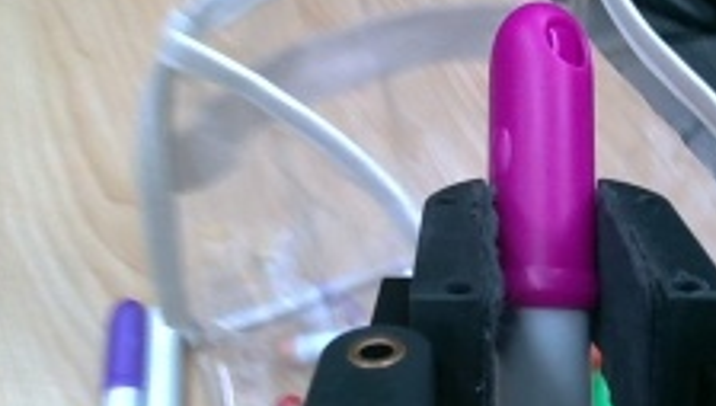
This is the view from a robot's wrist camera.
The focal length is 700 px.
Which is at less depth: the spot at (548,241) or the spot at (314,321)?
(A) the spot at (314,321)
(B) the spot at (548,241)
B
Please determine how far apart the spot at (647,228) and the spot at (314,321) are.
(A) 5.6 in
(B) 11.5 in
B
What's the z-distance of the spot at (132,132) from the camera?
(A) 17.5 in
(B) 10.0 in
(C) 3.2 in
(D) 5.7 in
A
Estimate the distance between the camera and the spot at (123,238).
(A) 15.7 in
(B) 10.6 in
A
